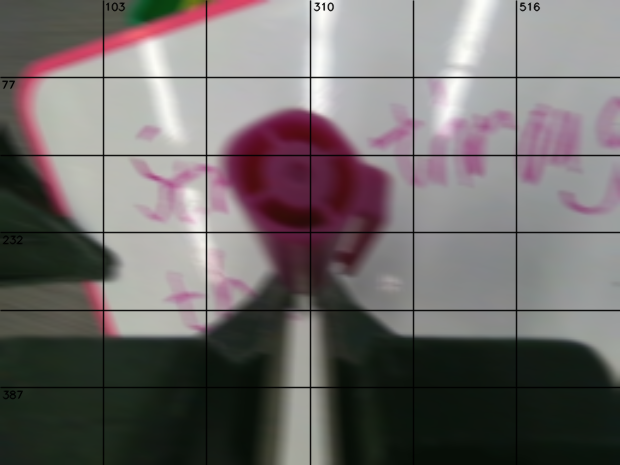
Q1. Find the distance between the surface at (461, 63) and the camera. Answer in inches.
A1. Estimated at 5.6 in.

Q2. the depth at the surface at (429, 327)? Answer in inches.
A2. About 7.0 in.

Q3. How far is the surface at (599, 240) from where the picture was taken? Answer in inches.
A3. The depth is 5.9 in.

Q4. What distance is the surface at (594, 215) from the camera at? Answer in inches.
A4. The surface at (594, 215) sits about 5.8 in away.

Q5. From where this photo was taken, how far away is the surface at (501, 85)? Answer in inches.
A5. The depth is 5.6 in.

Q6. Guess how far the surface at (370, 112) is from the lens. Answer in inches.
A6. It's 6.1 in away.

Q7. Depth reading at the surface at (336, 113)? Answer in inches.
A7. Roughly 6.2 in from the viewpoint.

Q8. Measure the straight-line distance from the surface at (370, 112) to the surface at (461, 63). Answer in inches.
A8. Around 1.5 in, point to point.

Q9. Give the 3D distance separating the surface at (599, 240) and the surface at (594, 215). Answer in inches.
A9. Estimated: 0.4 in.

